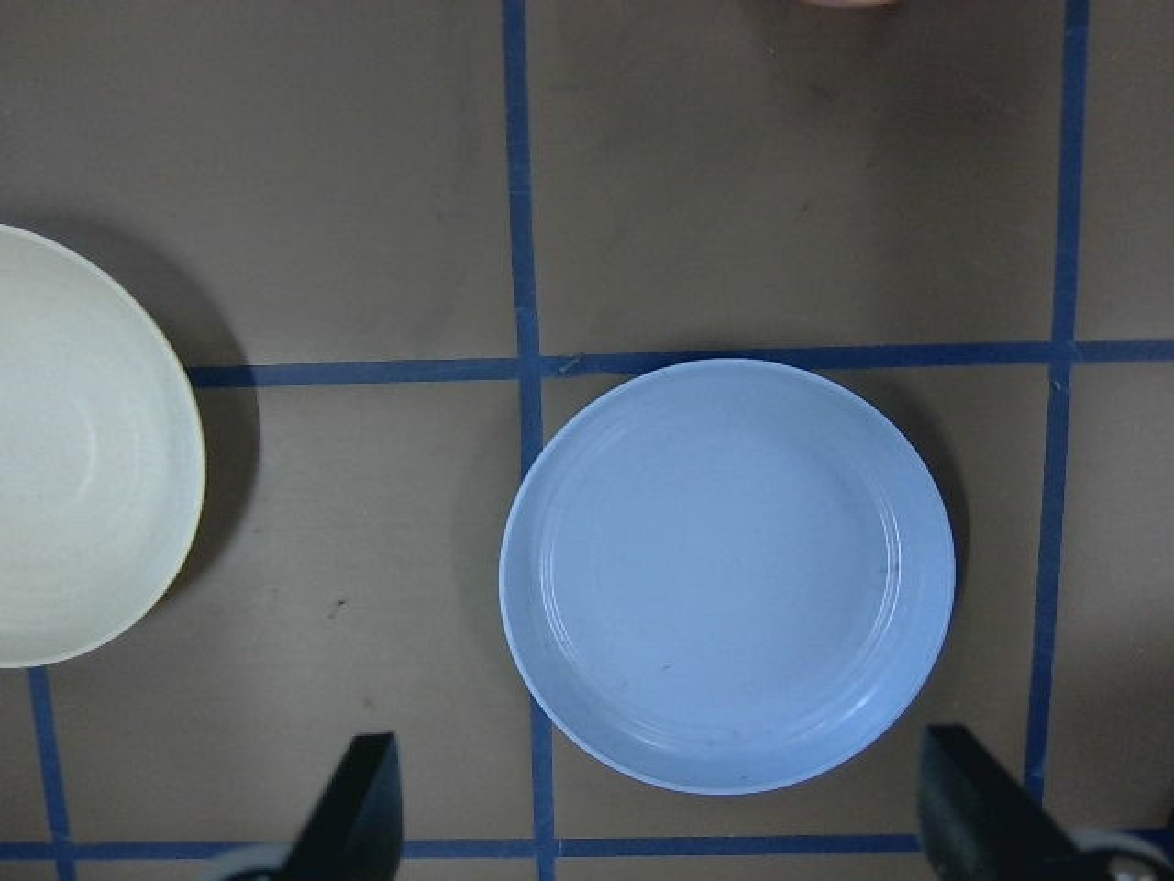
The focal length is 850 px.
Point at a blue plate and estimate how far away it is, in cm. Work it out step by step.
Position in the image: (727, 549)
Edges: (501, 577), (952, 577)
Span in pixels = 952 - 501 = 451 px
True span: about 20.2 cm
Distance = focal length * true span / span in pixels = 850 * 20.2 / 451 = 38.1 cm
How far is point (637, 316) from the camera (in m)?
0.385
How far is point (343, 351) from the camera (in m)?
0.390
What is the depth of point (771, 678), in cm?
40.6
